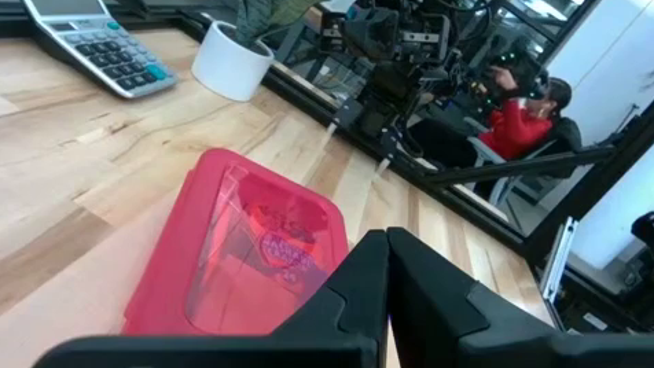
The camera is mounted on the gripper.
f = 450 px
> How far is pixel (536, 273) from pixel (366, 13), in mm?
approx. 523 mm
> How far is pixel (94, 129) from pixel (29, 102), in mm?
approx. 54 mm
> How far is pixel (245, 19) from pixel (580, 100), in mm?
approx. 4443 mm
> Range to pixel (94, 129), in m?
approx. 0.402 m
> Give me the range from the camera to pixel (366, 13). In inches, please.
approx. 23.3 in
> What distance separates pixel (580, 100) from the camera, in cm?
approx. 418.8 cm
